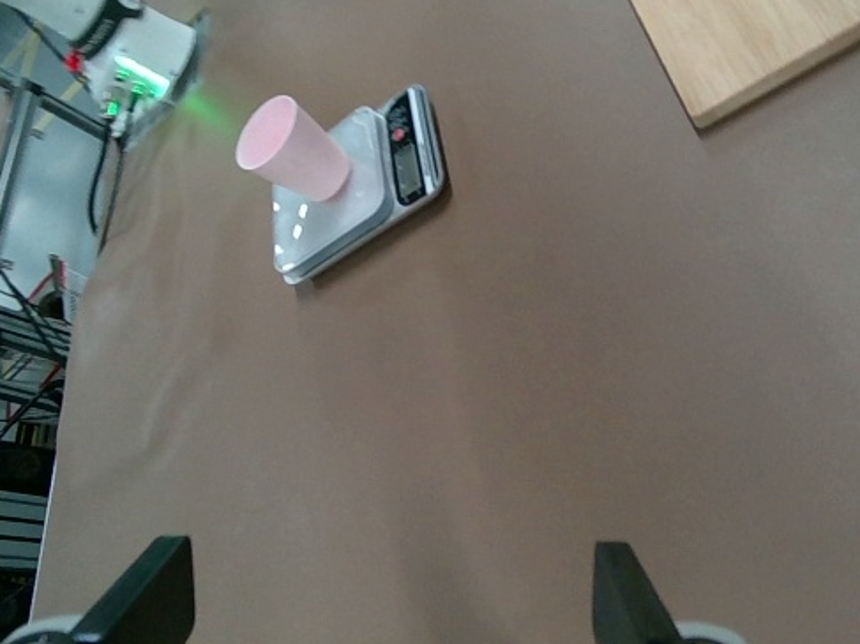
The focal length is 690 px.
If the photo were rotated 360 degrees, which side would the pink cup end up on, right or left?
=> left
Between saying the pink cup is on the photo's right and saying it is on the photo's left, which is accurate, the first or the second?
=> the second
